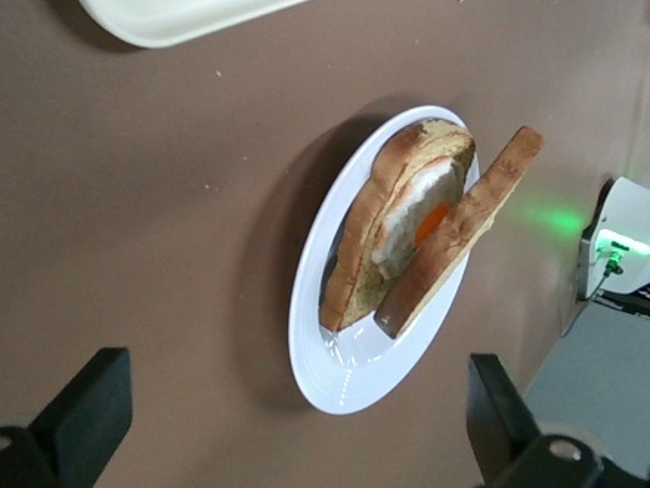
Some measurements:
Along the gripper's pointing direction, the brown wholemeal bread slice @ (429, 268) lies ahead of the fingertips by 15.1 cm.
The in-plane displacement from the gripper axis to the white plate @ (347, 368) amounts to 1.7 cm to the right and 9.6 cm down.
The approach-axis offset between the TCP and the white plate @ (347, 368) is 22.2 cm.
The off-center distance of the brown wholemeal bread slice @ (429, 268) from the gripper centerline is 6.1 cm to the right.
